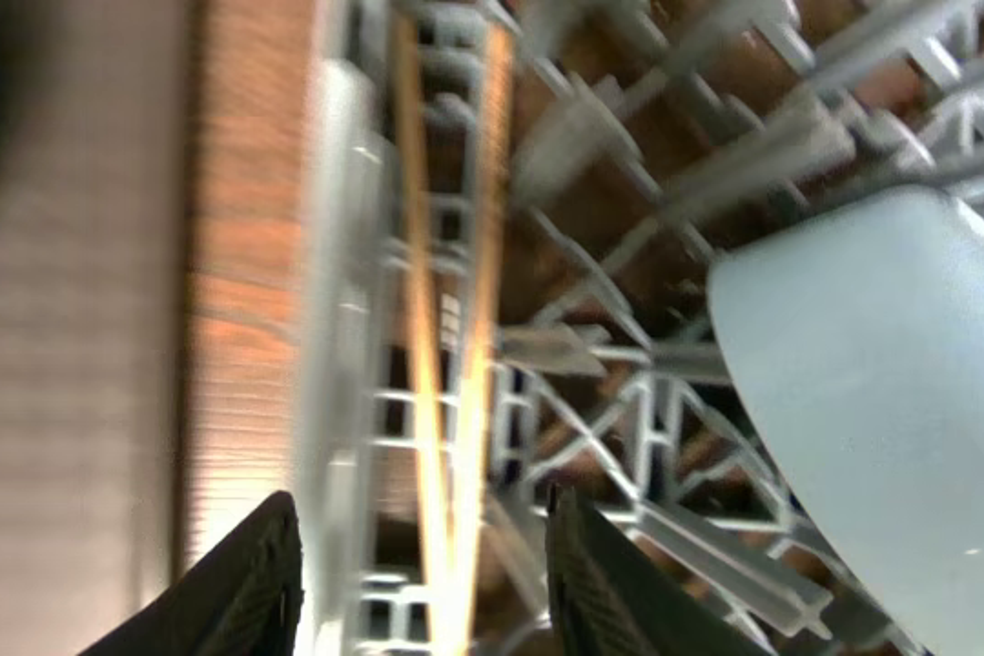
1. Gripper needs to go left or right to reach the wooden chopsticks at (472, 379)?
Right
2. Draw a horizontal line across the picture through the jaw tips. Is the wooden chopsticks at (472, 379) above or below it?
Above
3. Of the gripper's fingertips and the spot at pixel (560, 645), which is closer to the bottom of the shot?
The spot at pixel (560, 645)
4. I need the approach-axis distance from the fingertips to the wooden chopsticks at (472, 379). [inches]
About 4.0 inches
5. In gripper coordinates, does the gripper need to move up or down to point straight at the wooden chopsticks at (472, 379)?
Down
